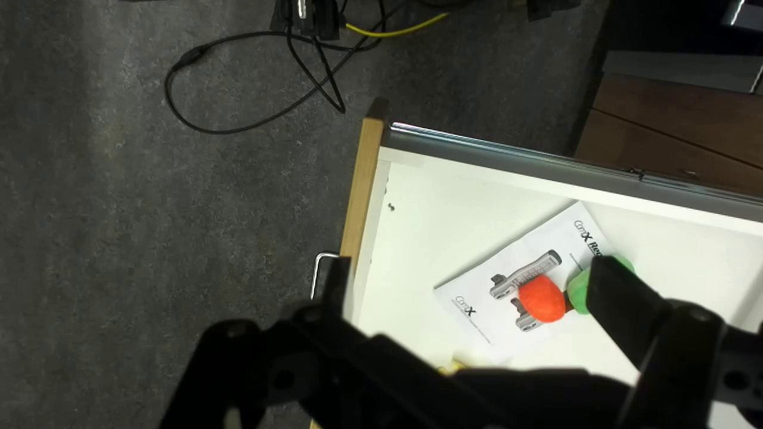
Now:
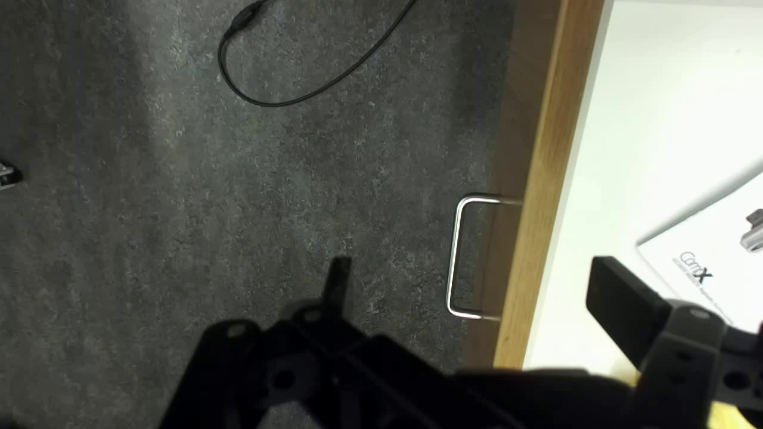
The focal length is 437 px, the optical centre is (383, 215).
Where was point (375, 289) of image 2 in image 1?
[289, 301]
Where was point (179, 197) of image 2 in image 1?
[111, 202]
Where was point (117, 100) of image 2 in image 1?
[60, 108]
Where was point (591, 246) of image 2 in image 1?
[405, 287]
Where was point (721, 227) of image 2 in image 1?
[479, 282]
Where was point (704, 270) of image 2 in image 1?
[471, 308]
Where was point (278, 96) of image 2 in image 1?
[216, 125]
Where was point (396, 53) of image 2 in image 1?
[323, 105]
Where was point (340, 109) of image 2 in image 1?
[271, 143]
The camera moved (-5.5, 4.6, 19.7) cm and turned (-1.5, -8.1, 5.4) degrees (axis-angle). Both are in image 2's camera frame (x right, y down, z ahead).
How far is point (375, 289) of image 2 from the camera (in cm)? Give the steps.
Match in image 1: (289, 301)
Lens distortion: small
Corrected for the turn = (289, 301) rotated by (1.5, 8.1, -5.4) degrees = (360, 293)
Parallax in x = 360 - 375 = -15 px
Pixels from centre = 360 - 383 = -23 px
Depth = (focal length · move right - pixels from centre · move ahead) / parallax = (437 · (-5.5) - (-23) · 19.7) / (-15) = (-2403.5 - (-453.1)) / (-15) = -1950.4 / (-15) = 130.0 cm
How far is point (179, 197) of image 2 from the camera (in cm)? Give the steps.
Match in image 1: (111, 202)
Lens distortion: small
Corrected for the turn = (111, 202) rotated by (1.5, 8.1, -5.4) degrees = (190, 213)
Parallax in y = 213 - 197 = 16 px
Pixels from centre = 213 - 215 = -2 px
Depth = (focal length · move down - pixels from centre · move ahead) / parallax = (437 · 4.6 - (-2) · 19.7) / 16 = (2010.2 - (-39.4)) / 16 = 2049.6 / 16 = 128.1 cm
